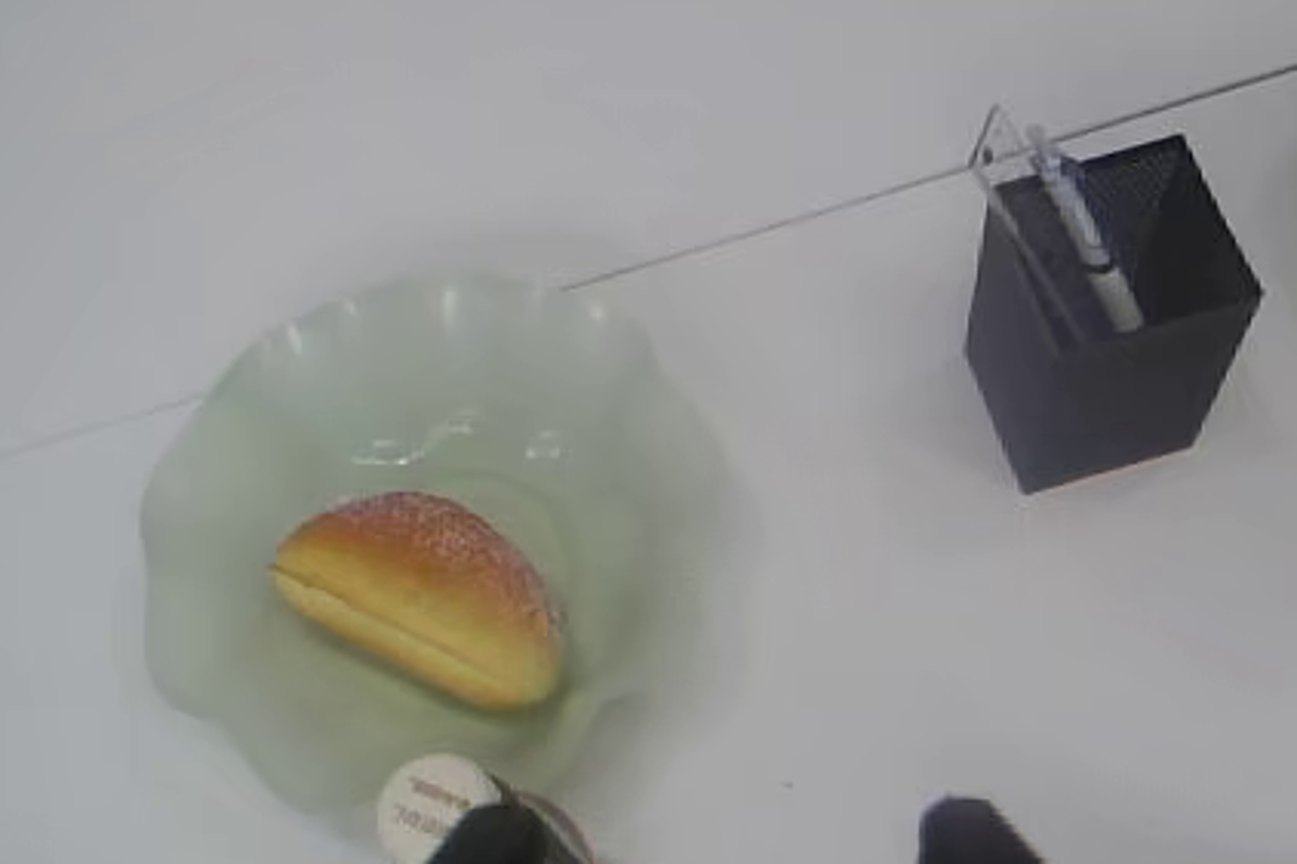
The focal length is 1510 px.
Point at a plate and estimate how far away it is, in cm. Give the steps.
Position in the image: (499, 395)
Endpoints: (240, 749), (621, 318)
Span in the image = sqrt((621 - 240)^2 + (749 - 318)^2) = 575 px
Real span ≈ 21.3 cm
Distance = focal length * real span / span in the image = 1510 * 21.3 / 575 = 55.9 cm
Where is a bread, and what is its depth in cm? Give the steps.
Position in the image: (398, 570)
Endpoints: (311, 522), (562, 659)
Span in the image = sqrt((562 - 311)^2 + (659 - 522)^2) = 286 px
Real span ≈ 10.4 cm
Distance = focal length * real span / span in the image = 1510 * 10.4 / 286 = 54.9 cm
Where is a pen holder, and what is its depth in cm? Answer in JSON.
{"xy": [1080, 395], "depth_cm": 52.9}
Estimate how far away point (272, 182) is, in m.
0.698
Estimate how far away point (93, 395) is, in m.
0.656
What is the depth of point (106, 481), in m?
0.637
